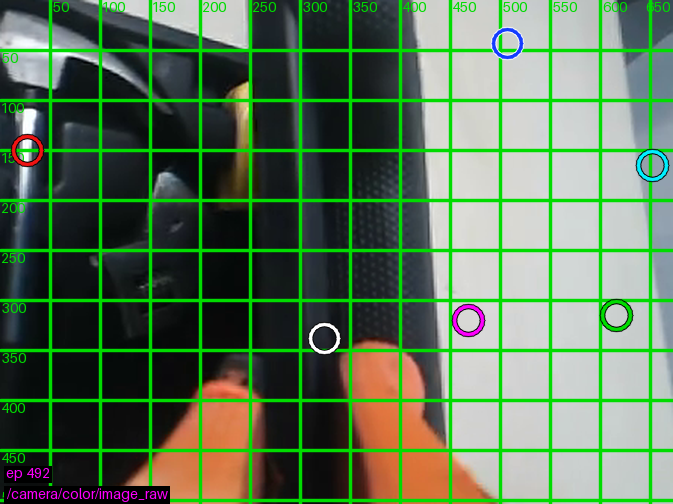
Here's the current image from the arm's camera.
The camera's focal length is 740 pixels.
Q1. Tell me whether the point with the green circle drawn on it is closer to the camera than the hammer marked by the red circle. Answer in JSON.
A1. {"value": false}

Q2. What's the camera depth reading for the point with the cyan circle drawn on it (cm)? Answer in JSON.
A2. {"value_cm": 68.5}

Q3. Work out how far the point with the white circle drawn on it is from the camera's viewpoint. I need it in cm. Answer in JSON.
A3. {"value_cm": 11.4}

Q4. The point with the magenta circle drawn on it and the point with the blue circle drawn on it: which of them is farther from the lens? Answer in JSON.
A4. {"value": "point with the blue circle drawn on it"}

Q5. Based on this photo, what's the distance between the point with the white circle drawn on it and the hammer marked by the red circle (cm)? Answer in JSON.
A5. {"value_cm": 17.9}

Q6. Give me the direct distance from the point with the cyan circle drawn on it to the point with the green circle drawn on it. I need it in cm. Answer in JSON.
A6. {"value_cm": 21.2}

